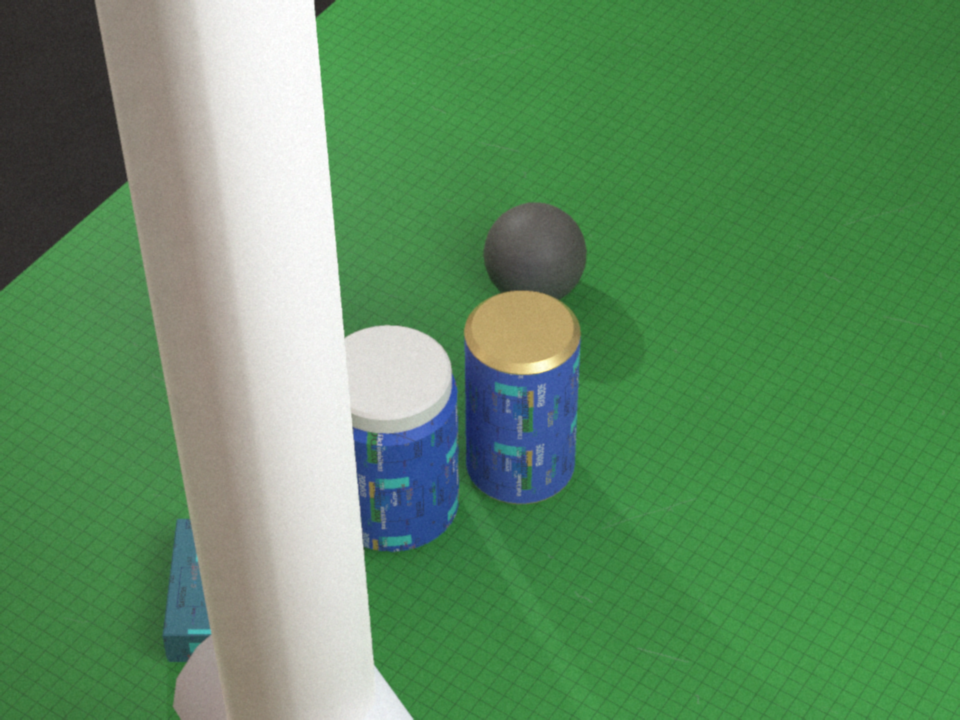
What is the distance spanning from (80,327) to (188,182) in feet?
2.346

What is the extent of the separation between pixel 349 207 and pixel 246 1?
823mm

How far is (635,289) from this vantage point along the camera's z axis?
1.406 metres

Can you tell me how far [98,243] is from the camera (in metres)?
1.438

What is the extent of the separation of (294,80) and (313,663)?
0.302 m

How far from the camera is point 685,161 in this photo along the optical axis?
4.900 feet

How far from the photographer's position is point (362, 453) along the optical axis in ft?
3.900

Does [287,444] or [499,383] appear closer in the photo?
[287,444]

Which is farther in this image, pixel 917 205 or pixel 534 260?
pixel 917 205

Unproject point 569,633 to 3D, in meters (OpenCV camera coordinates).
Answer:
(0.051, 0.156, 1.215)

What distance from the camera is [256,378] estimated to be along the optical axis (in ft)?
2.479

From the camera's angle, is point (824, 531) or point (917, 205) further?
point (917, 205)

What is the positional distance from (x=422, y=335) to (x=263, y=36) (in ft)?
1.856

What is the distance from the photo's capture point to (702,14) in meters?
1.608

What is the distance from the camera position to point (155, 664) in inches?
47.28

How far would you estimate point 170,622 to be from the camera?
1.189 meters

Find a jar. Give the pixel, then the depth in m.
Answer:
(403, 436), 1.181 m

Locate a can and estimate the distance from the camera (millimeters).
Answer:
(521, 396), 1206 millimeters

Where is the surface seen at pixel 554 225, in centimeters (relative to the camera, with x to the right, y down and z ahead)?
(4.7, -8.5, 135.5)
